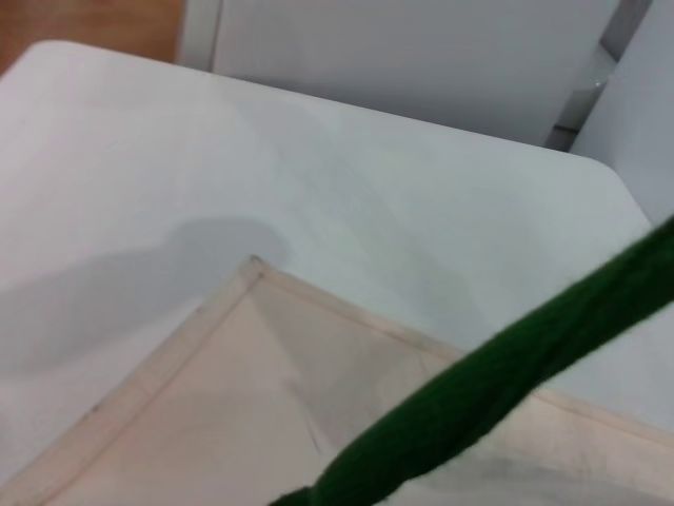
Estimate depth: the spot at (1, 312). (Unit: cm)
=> 29.5
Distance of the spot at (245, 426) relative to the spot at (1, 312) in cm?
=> 12.5
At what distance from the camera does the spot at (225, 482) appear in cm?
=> 25.9
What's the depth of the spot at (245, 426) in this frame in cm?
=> 28.2
